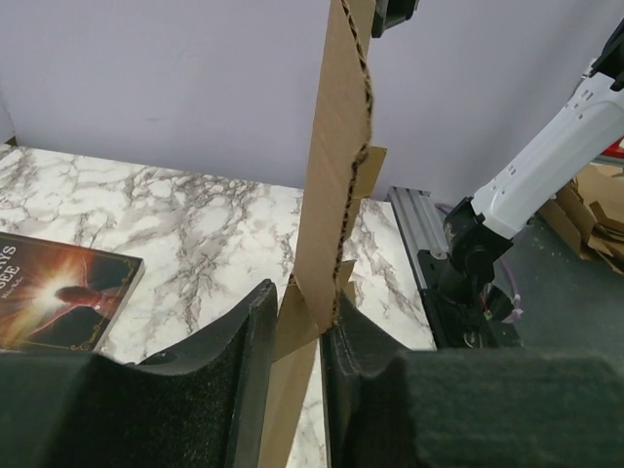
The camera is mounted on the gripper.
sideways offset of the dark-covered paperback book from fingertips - left: 11 inches
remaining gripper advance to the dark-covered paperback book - 6 inches
